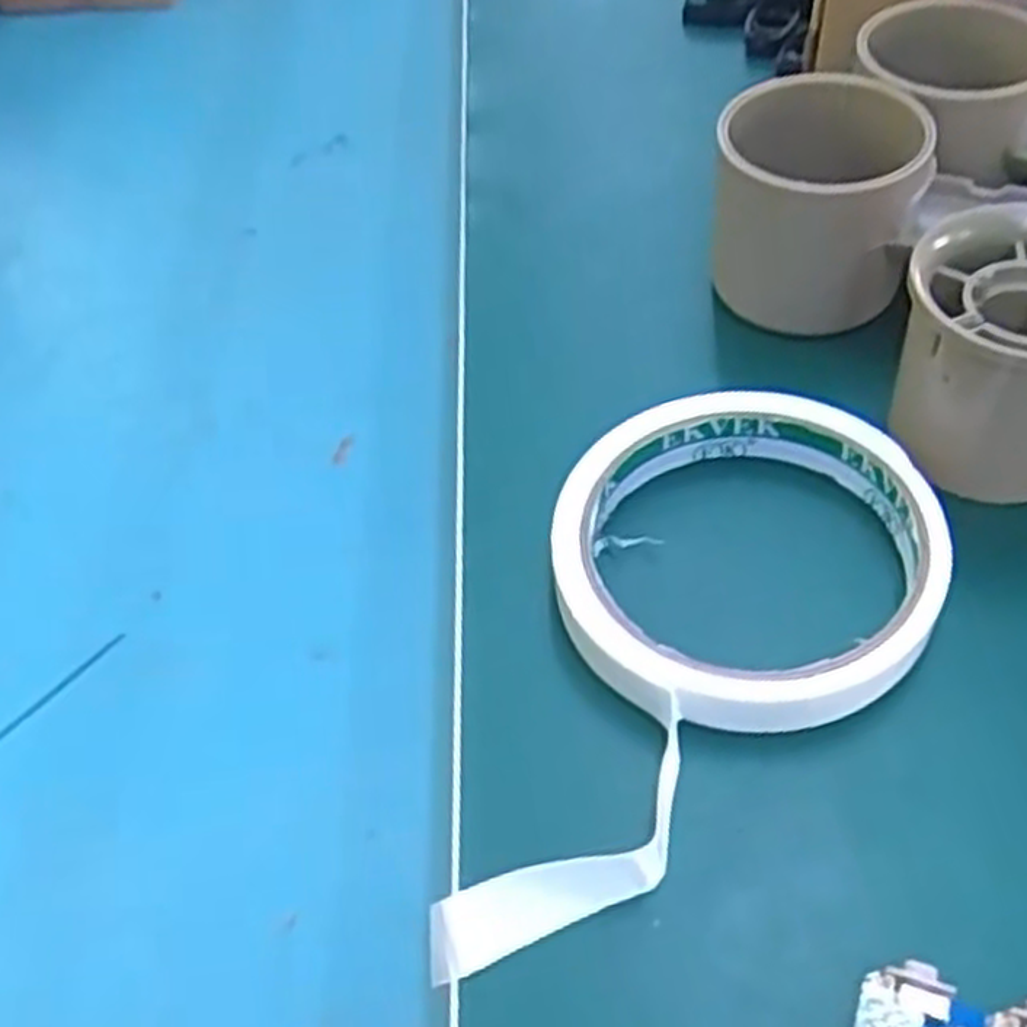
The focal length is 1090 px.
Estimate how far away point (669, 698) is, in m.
0.235
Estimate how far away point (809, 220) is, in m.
0.292
